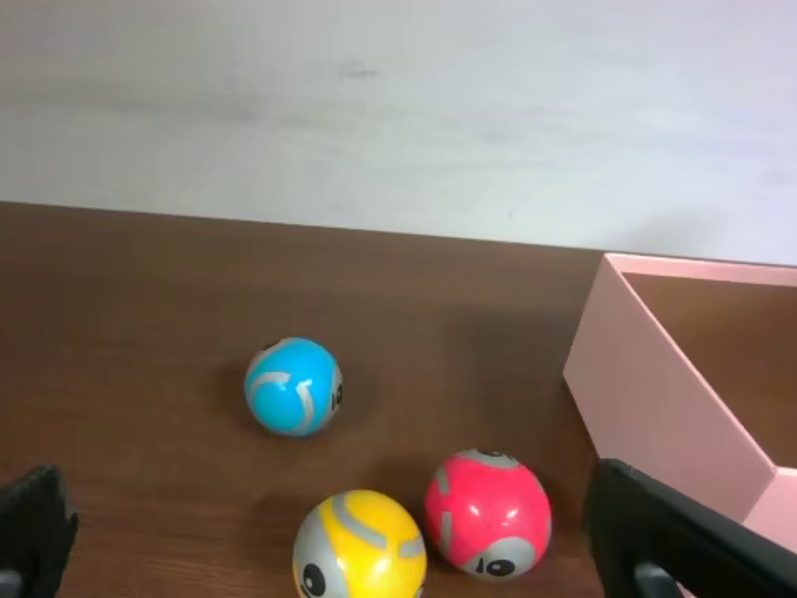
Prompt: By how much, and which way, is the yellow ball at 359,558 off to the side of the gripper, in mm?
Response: right 11 millimetres

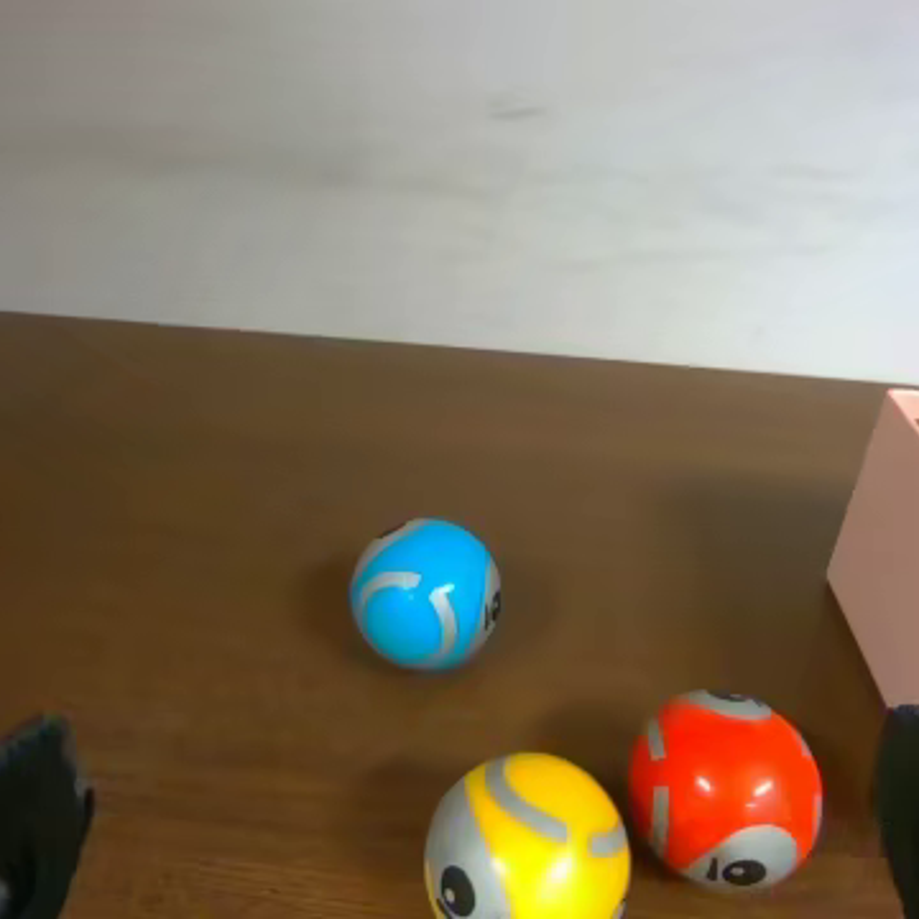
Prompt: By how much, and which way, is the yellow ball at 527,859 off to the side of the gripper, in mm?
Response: right 11 millimetres

